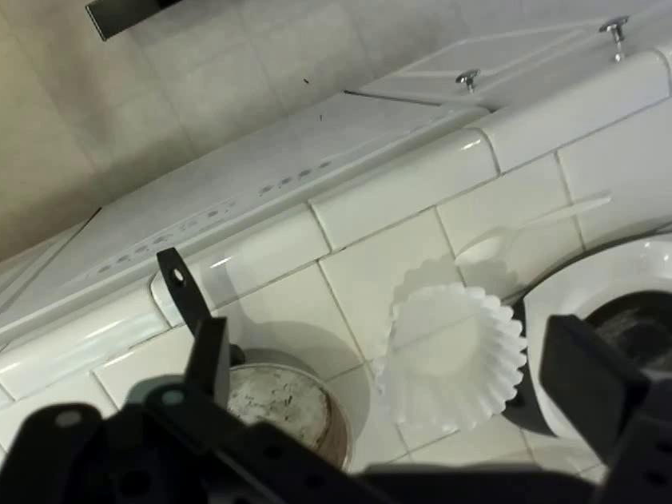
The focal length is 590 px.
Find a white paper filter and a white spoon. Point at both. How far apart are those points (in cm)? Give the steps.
White paper filter: pixel (447, 367), depth ≈ 54.5 cm
White spoon: pixel (494, 243), depth ≈ 51.3 cm
Gap in the image plane ≈ 11.8 cm
Depth gap = 54.5 - 51.3 = 3.2 cm
Straight-line distance = sqrt(gap in the image plane^2 + depth gap^2) = sqrt(11.8^2 + 3.2^2) = 12.2 cm
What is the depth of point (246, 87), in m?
1.362
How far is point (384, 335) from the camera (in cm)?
53.2
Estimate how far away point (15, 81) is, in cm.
131.1
